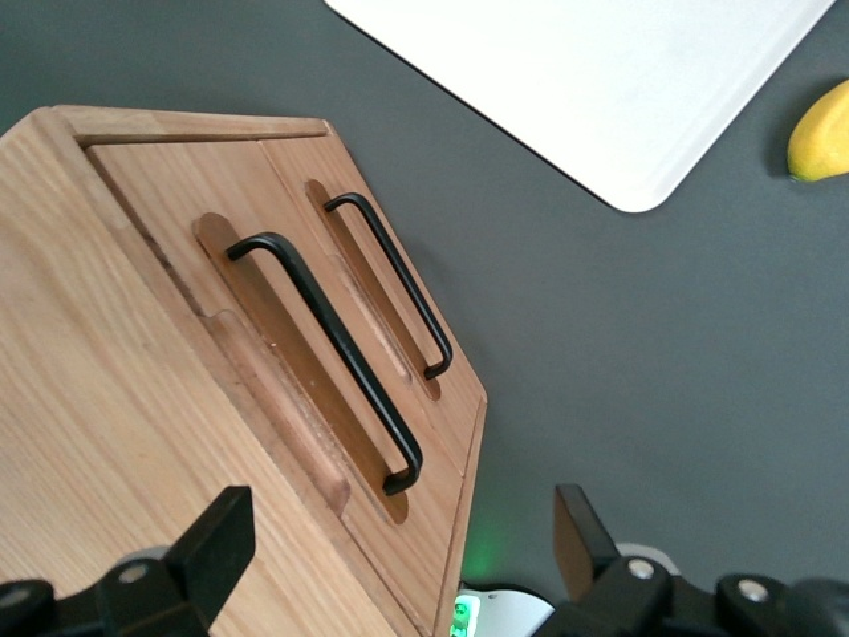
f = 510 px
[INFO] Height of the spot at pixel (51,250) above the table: 34 centimetres.
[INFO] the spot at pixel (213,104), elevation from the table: 0 centimetres.
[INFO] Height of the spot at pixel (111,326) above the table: 34 centimetres.
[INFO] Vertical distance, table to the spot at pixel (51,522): 34 centimetres.
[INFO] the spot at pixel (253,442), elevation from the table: 34 centimetres.
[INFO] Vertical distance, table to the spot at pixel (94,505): 34 centimetres.
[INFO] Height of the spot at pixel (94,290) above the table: 34 centimetres.
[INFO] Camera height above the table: 52 centimetres.
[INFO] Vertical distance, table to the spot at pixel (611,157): 0 centimetres.
